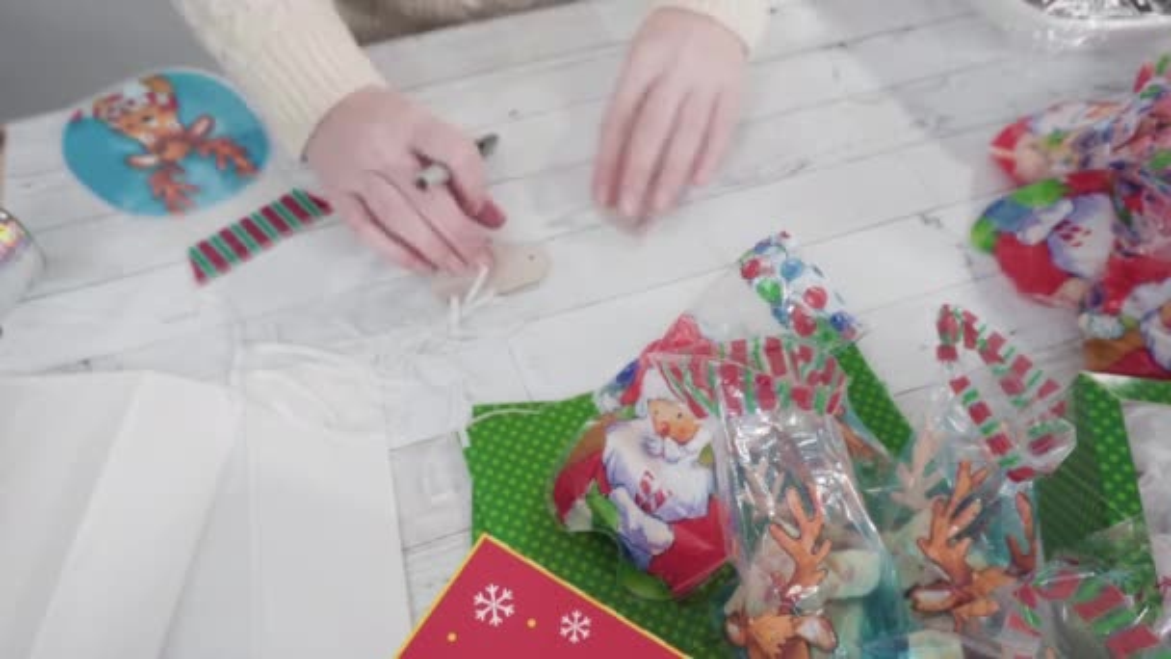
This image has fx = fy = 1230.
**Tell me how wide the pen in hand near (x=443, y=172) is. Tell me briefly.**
Approximately 0.014 m.

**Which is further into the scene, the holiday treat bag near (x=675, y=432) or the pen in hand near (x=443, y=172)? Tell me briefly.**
The pen in hand, I'd say.

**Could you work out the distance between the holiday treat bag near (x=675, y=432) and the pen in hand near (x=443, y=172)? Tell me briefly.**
~0.275 m

